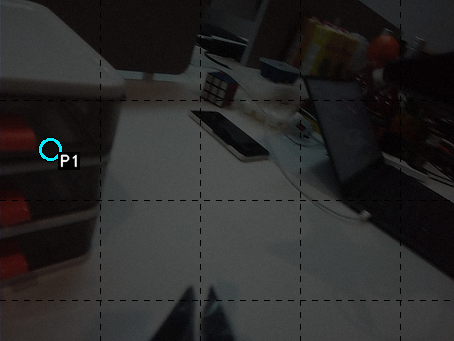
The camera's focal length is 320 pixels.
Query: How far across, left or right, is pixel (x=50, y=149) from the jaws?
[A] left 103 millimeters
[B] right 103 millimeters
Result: [A] left 103 millimeters
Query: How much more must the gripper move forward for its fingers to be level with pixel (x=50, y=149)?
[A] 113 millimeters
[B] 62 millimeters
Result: [A] 113 millimeters
